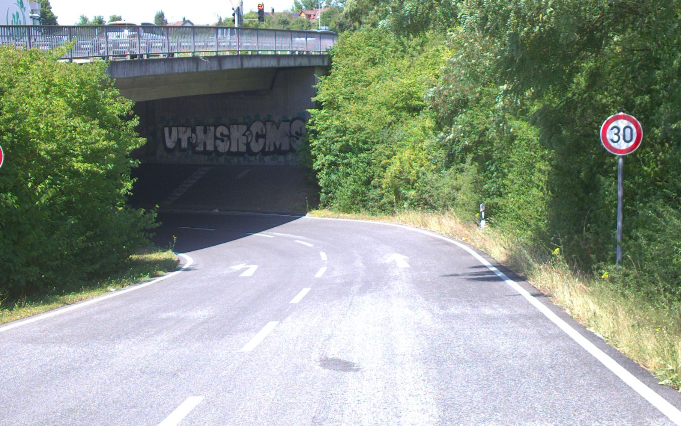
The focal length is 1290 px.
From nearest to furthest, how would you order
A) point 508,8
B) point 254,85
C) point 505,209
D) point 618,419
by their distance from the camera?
point 618,419 → point 508,8 → point 505,209 → point 254,85

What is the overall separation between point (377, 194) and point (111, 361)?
3709cm

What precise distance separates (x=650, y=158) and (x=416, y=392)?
36.9ft

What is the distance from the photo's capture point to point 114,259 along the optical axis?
2806cm

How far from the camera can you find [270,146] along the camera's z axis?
61.2 m

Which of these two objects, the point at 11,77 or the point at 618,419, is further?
the point at 11,77

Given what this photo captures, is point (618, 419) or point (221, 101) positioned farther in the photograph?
point (221, 101)

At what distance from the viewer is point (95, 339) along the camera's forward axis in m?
14.5

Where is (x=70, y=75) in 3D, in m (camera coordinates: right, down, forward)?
(-5.38, -2.72, 25.58)

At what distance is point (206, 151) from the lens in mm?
63878

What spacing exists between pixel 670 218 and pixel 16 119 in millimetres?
10679

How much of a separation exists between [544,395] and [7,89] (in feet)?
48.1

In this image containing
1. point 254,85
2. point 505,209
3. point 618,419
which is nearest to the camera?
point 618,419

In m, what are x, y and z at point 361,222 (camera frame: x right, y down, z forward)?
(0.74, 0.33, 44.85)

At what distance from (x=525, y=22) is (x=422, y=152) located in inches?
1103

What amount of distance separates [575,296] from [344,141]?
34912 mm

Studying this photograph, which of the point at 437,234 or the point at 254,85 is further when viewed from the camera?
the point at 254,85

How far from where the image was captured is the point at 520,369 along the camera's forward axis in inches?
439

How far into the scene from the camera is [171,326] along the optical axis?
621 inches

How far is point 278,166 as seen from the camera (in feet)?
192

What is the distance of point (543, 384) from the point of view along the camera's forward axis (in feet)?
33.6

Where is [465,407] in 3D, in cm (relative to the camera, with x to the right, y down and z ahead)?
(89, 138, 920)

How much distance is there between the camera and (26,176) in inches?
866
